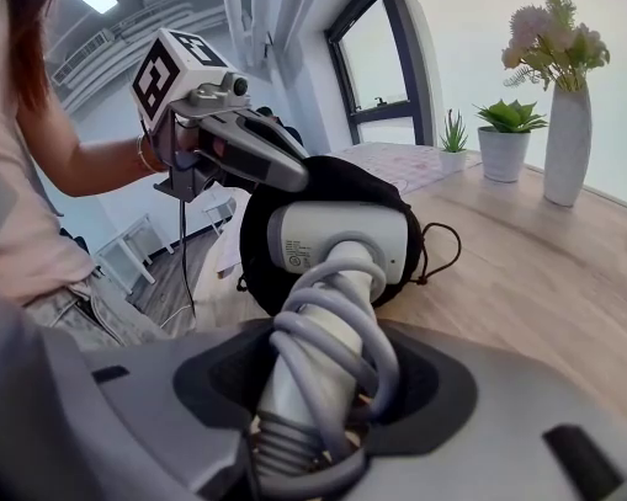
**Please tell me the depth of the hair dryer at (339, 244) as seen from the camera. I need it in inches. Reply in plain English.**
The distance from the camera to the hair dryer at (339, 244) is 4.3 in.

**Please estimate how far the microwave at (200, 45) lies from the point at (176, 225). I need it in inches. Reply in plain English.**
I can't answer that: there isn't a microwave in the photo.

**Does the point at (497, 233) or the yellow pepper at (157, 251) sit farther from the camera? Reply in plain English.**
No yellow pepper in view, so I can't say.

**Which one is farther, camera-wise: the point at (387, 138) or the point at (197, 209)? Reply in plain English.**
Of the pair the point at (387, 138) and the point at (197, 209), the one farther out is the point at (197, 209).

